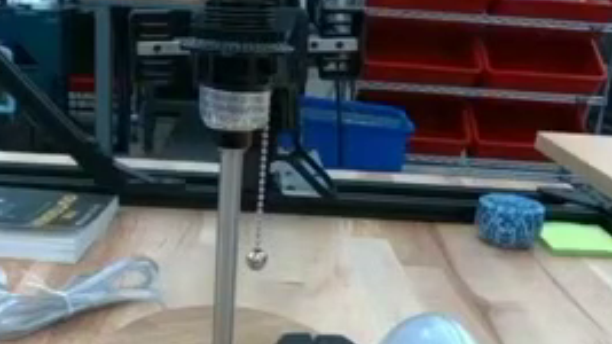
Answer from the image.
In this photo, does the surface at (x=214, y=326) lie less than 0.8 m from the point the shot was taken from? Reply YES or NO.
YES.
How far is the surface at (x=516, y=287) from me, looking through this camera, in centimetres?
61 cm.
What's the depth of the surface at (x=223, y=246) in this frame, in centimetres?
40 cm.
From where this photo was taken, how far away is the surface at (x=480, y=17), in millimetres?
3159 mm.
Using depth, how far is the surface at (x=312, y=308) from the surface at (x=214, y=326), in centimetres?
15 cm.
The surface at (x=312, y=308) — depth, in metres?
0.55 m.
